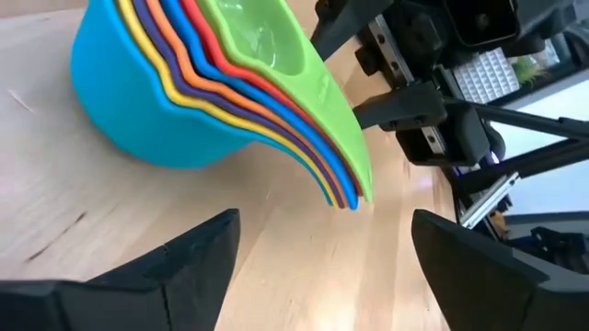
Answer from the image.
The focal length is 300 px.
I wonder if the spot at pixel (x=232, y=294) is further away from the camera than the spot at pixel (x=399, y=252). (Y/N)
N
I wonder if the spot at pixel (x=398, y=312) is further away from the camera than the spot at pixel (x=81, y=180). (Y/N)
Y
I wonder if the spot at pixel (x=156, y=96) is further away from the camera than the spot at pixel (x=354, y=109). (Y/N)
N
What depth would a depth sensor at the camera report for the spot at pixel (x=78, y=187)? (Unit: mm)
~110mm
